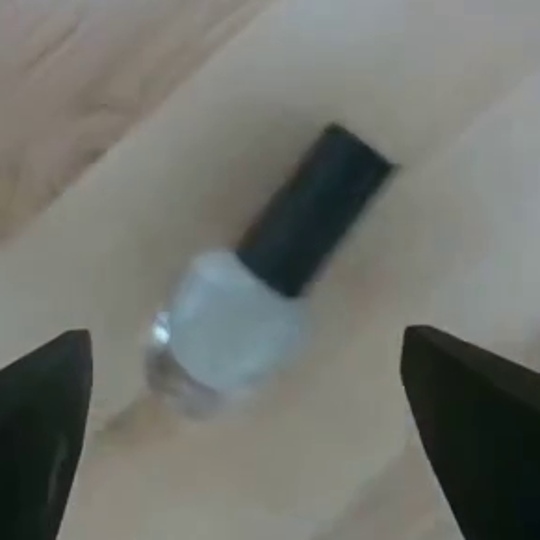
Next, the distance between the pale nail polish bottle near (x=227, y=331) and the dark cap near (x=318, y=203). about 1.3 inches
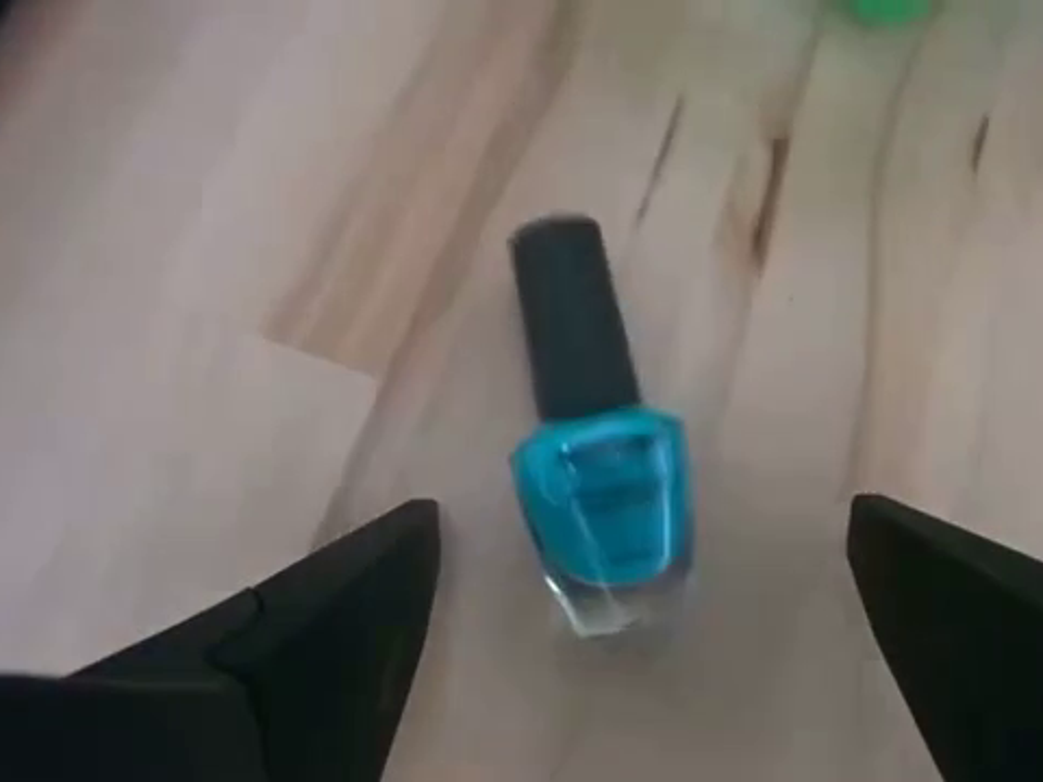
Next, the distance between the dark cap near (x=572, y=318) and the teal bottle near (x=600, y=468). about 1.0 inches
